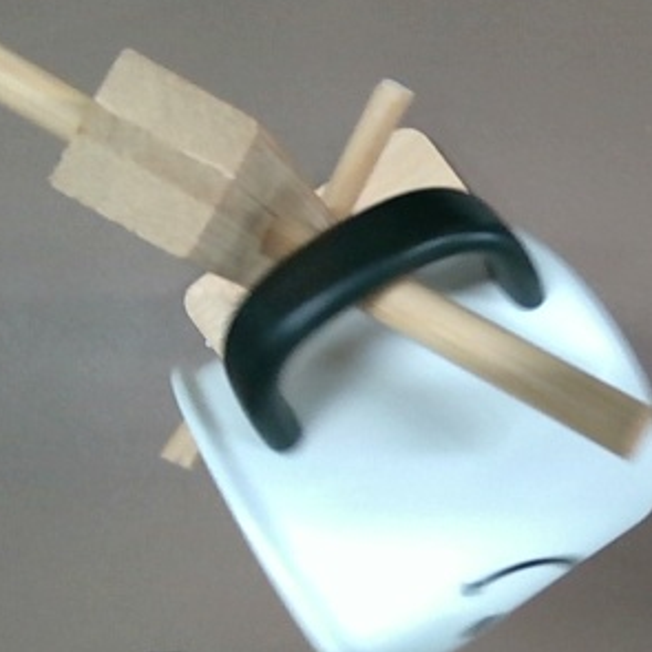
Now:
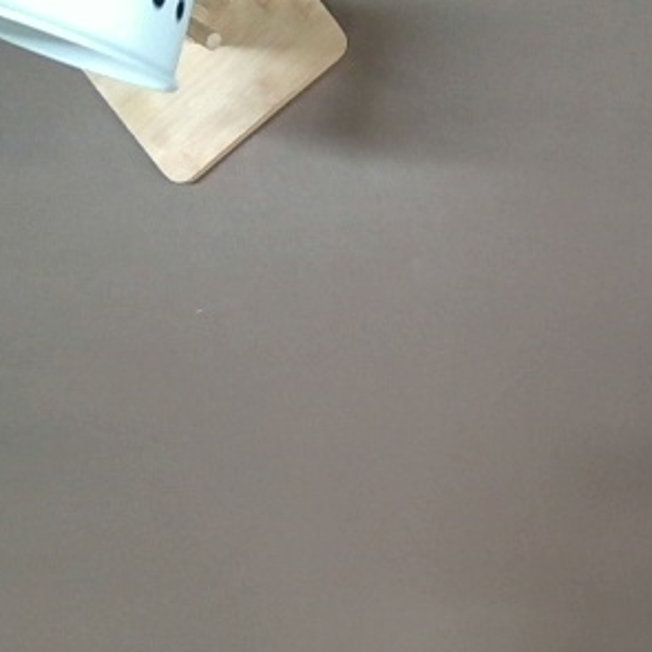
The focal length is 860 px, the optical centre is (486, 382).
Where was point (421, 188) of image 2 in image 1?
out of view
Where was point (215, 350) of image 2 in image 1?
out of view
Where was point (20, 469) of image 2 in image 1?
out of view
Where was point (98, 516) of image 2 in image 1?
out of view
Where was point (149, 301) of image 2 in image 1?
out of view
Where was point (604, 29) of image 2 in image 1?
out of view
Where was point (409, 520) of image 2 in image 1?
out of view
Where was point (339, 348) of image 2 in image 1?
out of view
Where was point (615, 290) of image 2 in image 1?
out of view
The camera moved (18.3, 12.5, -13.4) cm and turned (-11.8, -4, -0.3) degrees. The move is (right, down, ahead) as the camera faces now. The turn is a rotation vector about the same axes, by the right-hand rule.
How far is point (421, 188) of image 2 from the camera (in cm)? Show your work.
Match in image 1: out of view, so can't triangulate
Depth ≈ 60.2 cm
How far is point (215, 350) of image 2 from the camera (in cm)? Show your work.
Match in image 1: out of view, so can't triangulate
Depth ≈ 63.3 cm
